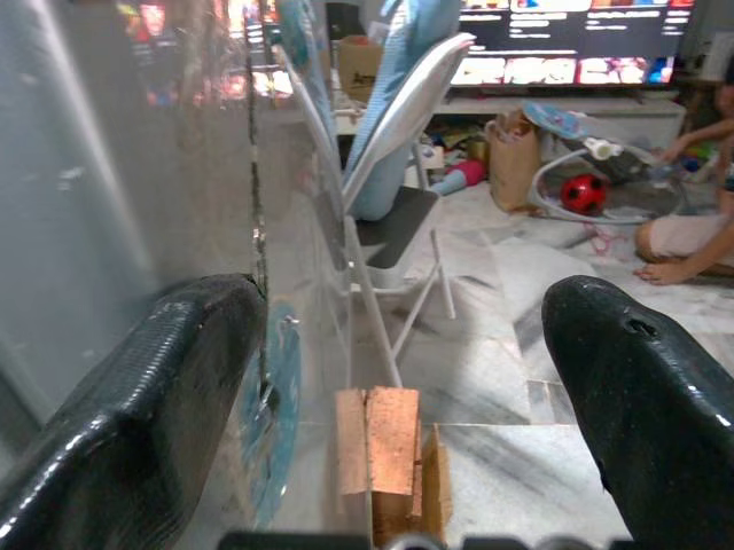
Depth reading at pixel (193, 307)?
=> About 7.5 cm.
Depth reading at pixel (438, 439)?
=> About 95.1 cm.
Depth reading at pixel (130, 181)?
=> About 8.3 cm.
